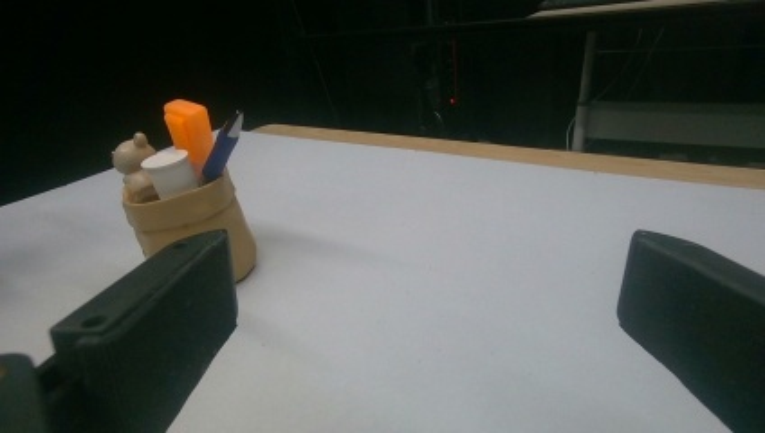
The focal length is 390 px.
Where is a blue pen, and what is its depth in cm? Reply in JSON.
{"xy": [226, 139], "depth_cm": 23.7}
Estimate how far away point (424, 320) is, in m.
0.23
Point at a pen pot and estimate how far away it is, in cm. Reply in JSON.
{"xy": [201, 211], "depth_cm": 24.5}
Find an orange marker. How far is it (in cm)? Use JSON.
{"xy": [186, 119], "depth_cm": 24.4}
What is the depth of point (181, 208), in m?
0.24
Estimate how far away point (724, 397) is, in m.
0.07
